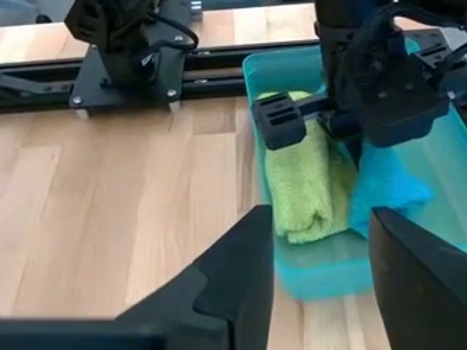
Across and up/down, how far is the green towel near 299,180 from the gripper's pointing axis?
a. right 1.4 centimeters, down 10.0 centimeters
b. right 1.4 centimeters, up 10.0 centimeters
a
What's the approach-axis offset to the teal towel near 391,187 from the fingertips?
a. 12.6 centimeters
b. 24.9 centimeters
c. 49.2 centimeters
b
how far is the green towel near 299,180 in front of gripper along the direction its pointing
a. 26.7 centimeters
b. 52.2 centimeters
a
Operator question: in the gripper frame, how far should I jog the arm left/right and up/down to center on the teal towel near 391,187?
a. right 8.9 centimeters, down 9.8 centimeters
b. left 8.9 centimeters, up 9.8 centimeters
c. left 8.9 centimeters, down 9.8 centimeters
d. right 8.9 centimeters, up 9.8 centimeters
a
